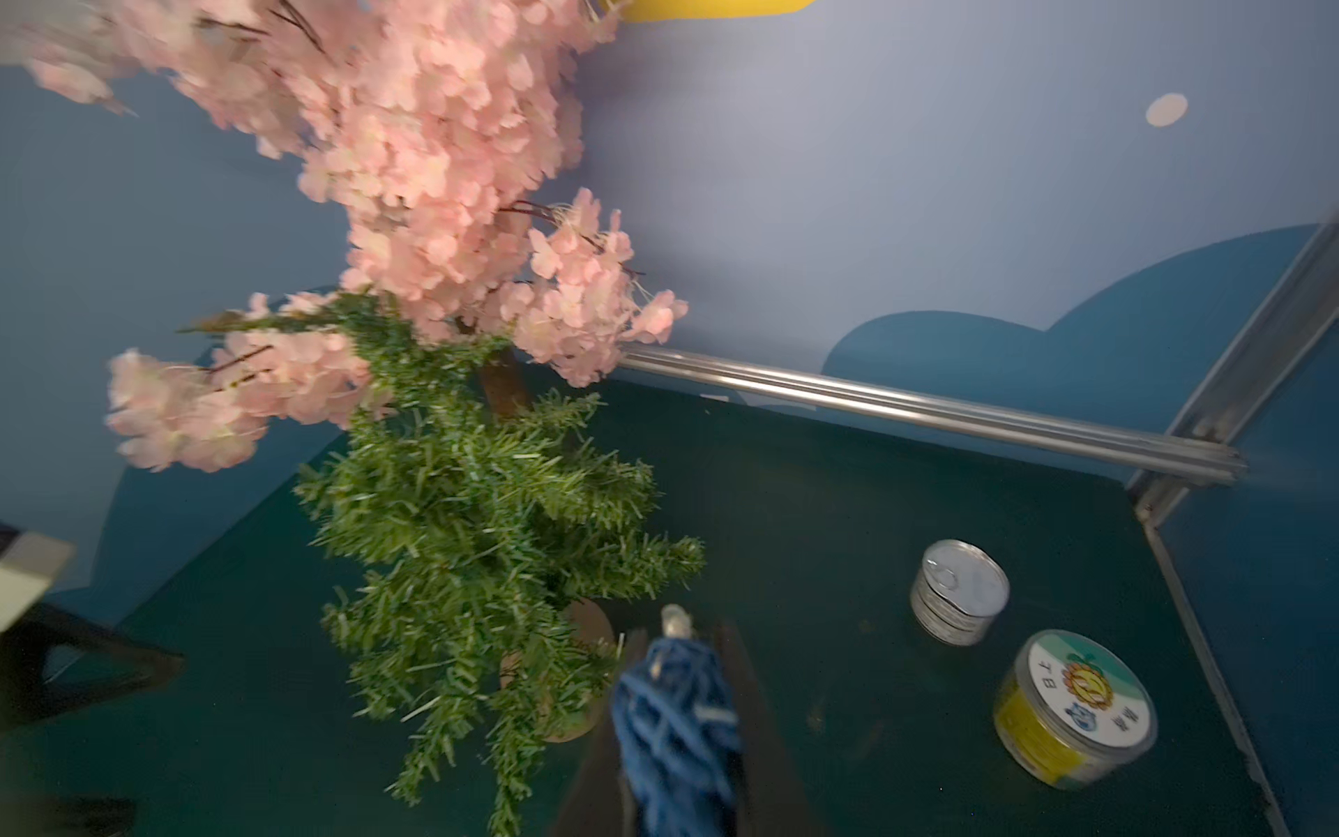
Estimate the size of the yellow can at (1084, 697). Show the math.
Physical span ≈ 11.5 cm
Endpoints: (1019, 763), (1121, 661)
Span in the image = sqrt((1121 - 1019)^2 + (763 - 661)^2) = 144 px
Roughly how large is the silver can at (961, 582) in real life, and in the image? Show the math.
Physical span ≈ 9.5 cm
Endpoints: (927, 631), (983, 552)
Span in the image = sqrt((983 - 927)^2 + (631 - 552)^2) = 97 px
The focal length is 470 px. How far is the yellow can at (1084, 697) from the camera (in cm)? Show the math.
Depth = focal length * physical span / span in the image = 470 * 11.5 / 144 = 37.5 cm
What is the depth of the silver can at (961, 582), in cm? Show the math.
Depth = focal length * physical span / span in the image = 470 * 9.5 / 97 = 46.0 cm
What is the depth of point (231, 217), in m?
0.640
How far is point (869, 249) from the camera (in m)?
0.569
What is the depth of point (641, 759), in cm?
6.9
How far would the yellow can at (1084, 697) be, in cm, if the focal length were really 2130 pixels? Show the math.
Depth = focal length * physical span / span in the image = 2130 * 11.5 / 144 = 170.1 cm
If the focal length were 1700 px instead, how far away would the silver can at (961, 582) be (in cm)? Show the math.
Depth = focal length * physical span / span in the image = 1700 * 9.5 / 97 = 166.5 cm
